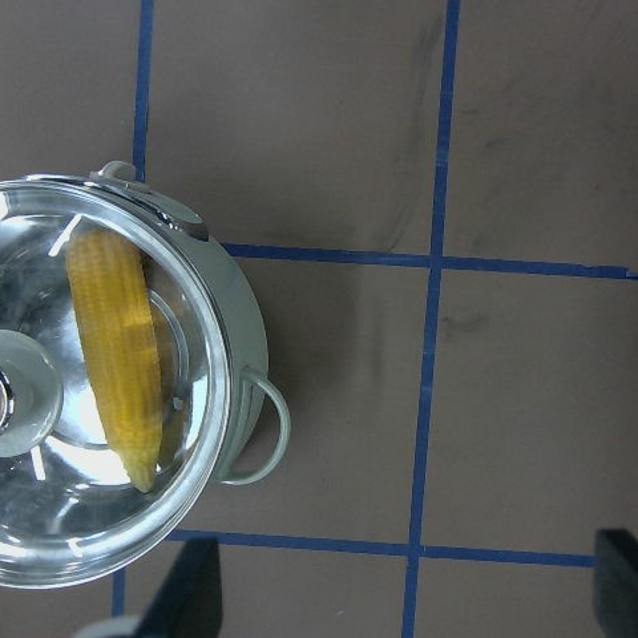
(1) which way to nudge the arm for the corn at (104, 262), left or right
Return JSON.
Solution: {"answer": "left"}
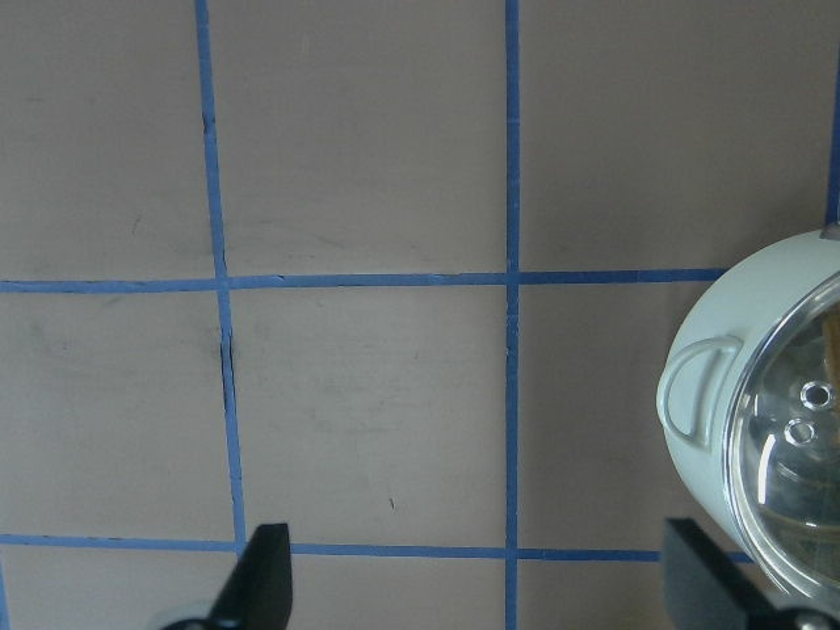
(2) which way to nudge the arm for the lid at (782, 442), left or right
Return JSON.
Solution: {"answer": "right"}
